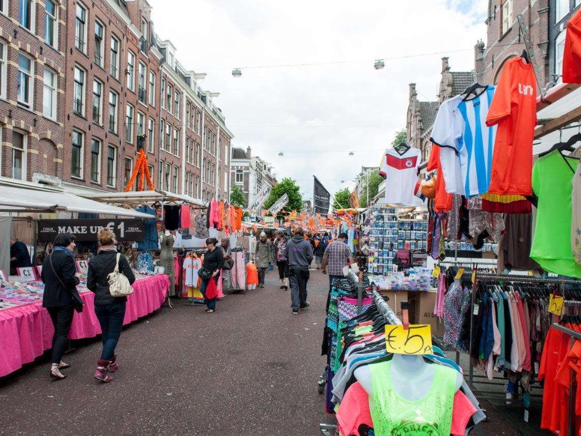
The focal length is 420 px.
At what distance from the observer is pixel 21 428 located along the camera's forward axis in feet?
12.4

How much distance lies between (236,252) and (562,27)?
534 inches

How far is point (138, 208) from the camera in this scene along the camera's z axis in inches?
461

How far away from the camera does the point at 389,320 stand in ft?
8.56

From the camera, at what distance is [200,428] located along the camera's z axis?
3.82m

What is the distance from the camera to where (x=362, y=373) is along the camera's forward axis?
2034 mm

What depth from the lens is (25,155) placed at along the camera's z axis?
1595 cm

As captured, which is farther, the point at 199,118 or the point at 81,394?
the point at 199,118

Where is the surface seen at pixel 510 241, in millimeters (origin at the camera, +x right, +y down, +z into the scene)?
(2273, 241, 4360)

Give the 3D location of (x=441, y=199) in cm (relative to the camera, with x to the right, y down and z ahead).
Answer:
(148, -18, 414)

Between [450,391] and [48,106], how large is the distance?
1955 cm

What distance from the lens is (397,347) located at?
2.01 metres

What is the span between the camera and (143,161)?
14.3m

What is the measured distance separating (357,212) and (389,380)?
16419 mm

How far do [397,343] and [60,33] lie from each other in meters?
20.6

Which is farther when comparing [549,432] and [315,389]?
[315,389]

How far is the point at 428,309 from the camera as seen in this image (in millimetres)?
6316

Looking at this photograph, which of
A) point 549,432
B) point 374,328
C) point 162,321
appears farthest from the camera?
point 162,321

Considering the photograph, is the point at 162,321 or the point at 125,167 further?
the point at 125,167

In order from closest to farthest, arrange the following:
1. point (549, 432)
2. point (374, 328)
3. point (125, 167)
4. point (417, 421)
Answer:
point (417, 421) → point (374, 328) → point (549, 432) → point (125, 167)

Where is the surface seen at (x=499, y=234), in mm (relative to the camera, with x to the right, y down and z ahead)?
(2204, 175, 4446)

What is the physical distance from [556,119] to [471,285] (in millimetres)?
2103

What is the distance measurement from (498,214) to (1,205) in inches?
254
